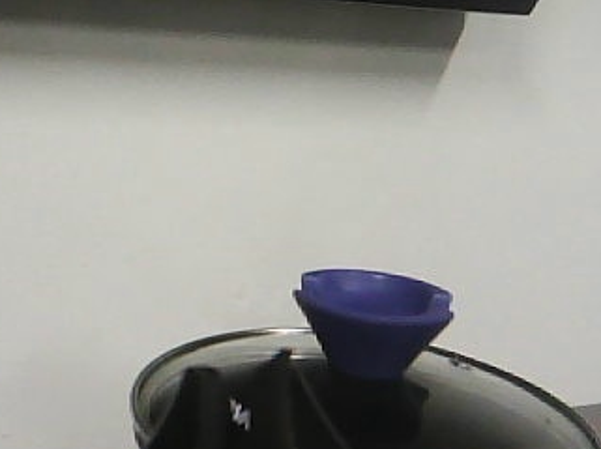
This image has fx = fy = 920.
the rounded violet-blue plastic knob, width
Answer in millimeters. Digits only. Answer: 44
